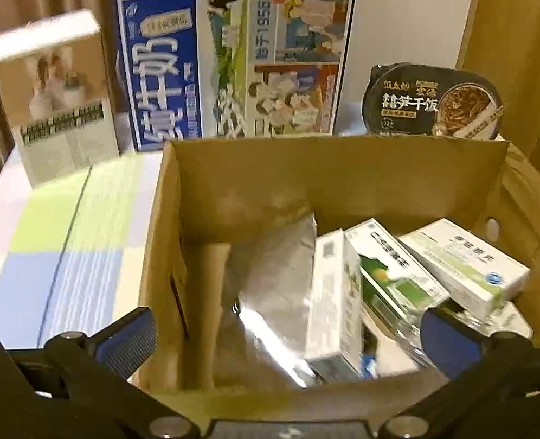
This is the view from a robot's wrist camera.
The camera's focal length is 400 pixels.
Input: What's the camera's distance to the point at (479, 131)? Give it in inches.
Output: 20.6in.
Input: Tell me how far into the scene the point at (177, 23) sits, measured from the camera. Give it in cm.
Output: 40.2cm.
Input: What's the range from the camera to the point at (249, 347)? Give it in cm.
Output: 30.9cm.
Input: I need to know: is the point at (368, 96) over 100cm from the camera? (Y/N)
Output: N.
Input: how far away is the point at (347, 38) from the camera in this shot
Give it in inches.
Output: 17.6in.
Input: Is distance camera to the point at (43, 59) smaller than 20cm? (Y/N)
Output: N.
